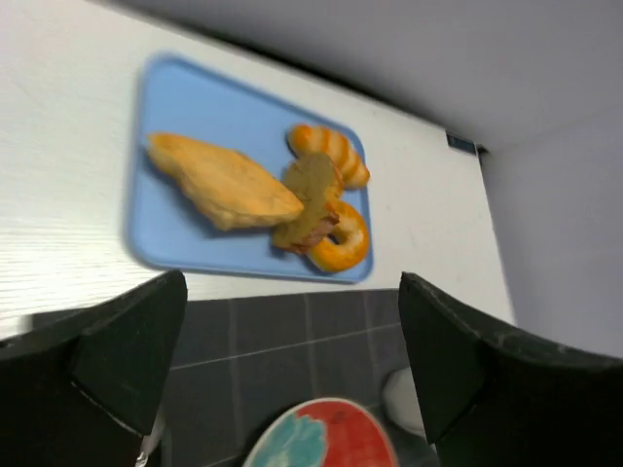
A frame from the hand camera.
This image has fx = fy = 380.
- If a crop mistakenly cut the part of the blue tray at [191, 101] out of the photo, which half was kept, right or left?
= right
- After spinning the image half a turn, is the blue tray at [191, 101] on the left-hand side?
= no
